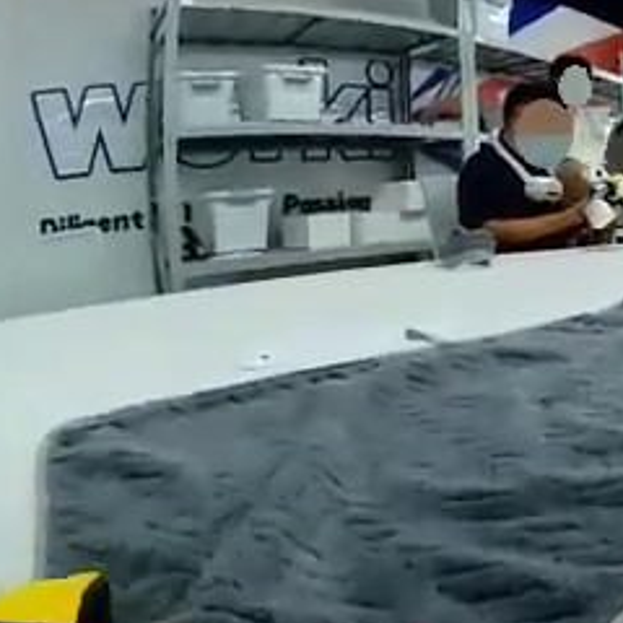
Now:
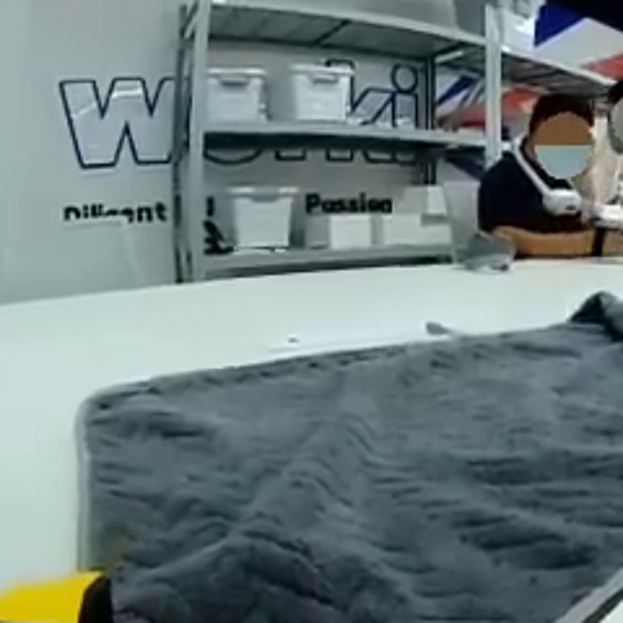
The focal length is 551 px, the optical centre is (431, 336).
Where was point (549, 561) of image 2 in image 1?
[539, 614]
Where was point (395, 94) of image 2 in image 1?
[370, 90]
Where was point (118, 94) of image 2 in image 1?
[90, 102]
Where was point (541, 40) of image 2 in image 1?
[515, 29]
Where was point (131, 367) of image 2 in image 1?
[96, 394]
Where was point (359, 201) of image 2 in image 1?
[337, 199]
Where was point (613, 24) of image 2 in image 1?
[588, 11]
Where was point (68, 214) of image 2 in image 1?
[45, 226]
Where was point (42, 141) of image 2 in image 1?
[17, 154]
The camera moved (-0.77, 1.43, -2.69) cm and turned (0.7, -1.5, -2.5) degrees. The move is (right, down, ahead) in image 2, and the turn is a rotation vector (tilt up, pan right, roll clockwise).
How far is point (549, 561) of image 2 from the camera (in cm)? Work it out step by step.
In image 1: (539, 614)
Lens distortion: too large to triangulate
Depth ≈ 20.2 cm
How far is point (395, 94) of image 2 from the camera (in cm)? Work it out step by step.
In image 1: (370, 90)
Lens distortion: too large to triangulate
Depth ≈ 349.4 cm
